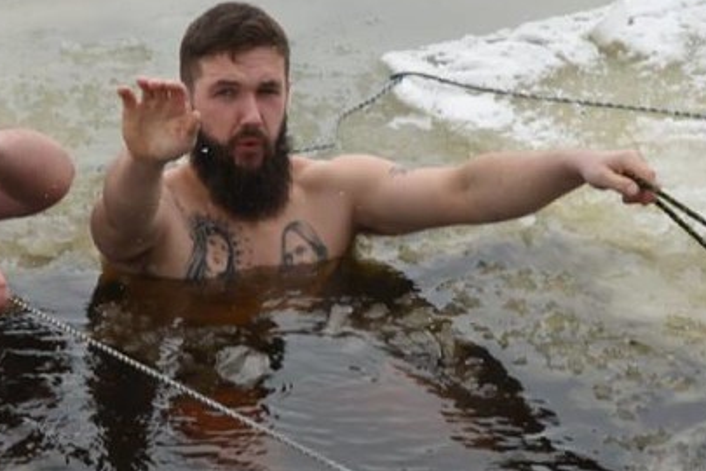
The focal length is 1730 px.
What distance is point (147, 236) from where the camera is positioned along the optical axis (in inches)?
172

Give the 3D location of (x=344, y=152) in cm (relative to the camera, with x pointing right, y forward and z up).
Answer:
(-3, 569, 27)

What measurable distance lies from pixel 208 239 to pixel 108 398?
2.12 ft

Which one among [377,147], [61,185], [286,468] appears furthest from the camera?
[377,147]

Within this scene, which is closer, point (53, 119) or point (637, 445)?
point (637, 445)

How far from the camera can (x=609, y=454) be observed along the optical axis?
3866 mm

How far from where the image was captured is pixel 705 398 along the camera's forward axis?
4.15m

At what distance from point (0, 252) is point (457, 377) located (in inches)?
58.2

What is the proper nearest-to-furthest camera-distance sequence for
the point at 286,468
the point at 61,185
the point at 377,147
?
the point at 286,468 → the point at 61,185 → the point at 377,147

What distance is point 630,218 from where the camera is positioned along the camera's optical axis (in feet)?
17.3

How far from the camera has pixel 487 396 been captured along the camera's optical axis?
412 centimetres

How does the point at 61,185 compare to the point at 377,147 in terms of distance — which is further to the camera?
the point at 377,147

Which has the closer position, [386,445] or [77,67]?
[386,445]

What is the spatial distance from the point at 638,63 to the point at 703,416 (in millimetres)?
2554

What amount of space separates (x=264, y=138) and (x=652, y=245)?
128 cm

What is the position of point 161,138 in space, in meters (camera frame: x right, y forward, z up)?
(-0.43, 3.84, 0.22)

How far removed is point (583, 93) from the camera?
6.18m

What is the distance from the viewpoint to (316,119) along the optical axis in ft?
19.4

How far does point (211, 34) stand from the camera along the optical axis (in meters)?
4.40

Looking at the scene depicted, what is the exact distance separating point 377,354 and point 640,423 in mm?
672

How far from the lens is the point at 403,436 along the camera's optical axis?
12.9ft

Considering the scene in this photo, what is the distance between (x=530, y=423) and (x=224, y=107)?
115cm

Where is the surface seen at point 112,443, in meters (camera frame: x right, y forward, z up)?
(-0.54, 3.85, -0.47)
